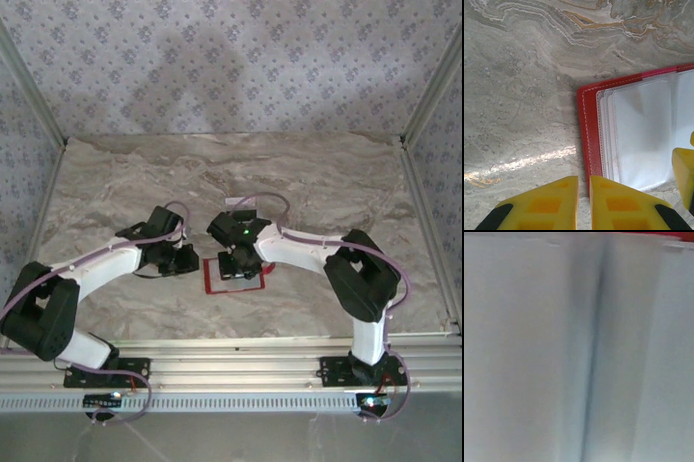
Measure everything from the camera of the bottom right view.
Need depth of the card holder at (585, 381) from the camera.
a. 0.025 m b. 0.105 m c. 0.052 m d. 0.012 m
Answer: b. 0.105 m
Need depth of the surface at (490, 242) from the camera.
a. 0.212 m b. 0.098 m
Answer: b. 0.098 m
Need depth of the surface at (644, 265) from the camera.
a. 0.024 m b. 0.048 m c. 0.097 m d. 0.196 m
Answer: c. 0.097 m
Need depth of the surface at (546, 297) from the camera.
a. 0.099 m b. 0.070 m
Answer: a. 0.099 m
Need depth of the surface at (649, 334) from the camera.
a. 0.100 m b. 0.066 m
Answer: a. 0.100 m
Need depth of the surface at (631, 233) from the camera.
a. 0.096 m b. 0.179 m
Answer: a. 0.096 m
